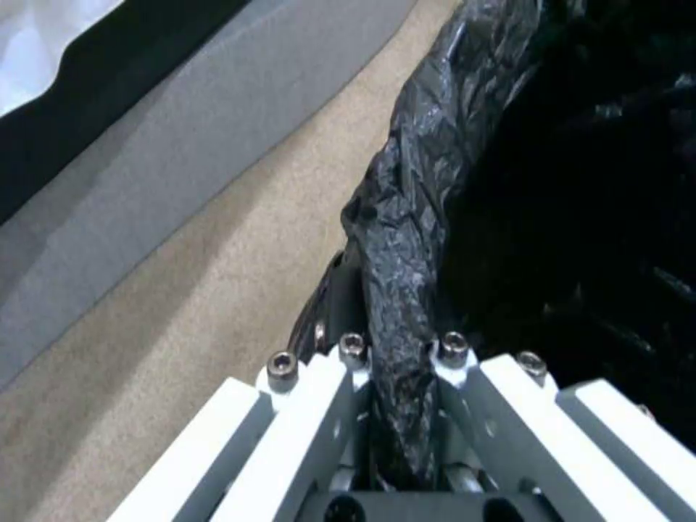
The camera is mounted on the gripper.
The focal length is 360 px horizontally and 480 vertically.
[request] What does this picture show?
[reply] It shows a robotic gripper with its fingers around the crinkled edge of a black plastic liner, above a tan floor.
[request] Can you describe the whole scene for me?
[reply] A metal gripper with white and grey fingers reaches in from the bottom, with its fingers on either side of a bunched-up edge of shiny black plastic. The plastic looks like a liner around a dark opening on the right. On the left there is a tan, carpet-like floor, a grey strip, a black band and something white in the corner.
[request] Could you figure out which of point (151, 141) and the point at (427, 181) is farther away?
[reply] point (151, 141)
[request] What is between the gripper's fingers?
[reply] A bunched-up edge of black plastic is between the gripper's fingers.
